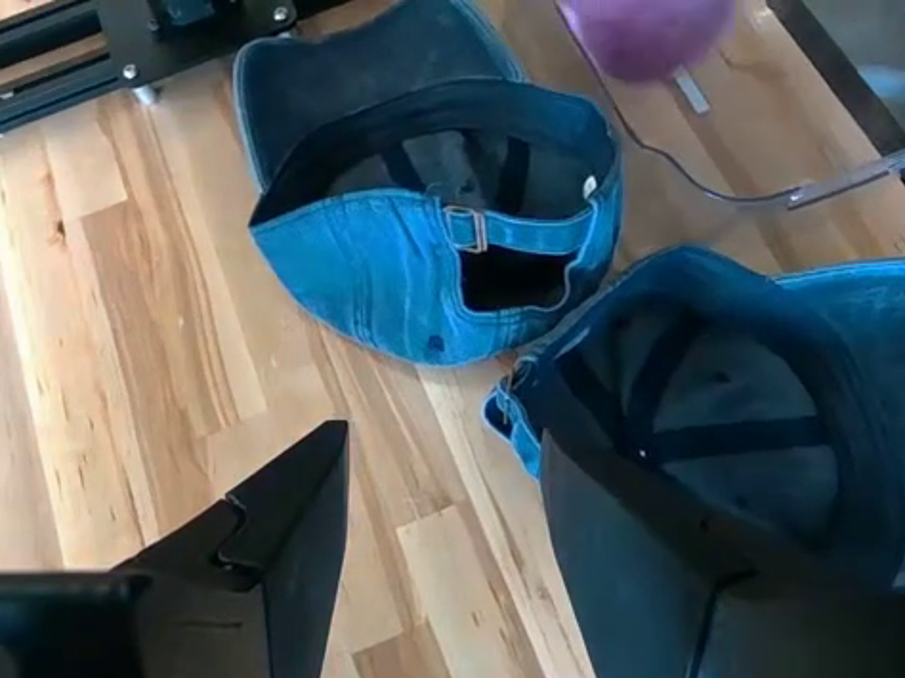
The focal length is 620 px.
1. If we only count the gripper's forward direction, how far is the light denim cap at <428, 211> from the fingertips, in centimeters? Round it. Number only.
19
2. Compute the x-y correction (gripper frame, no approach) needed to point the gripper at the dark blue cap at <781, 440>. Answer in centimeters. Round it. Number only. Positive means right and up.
(19, -10)
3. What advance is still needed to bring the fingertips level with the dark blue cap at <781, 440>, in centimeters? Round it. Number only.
19
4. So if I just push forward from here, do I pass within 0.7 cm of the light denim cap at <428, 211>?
no
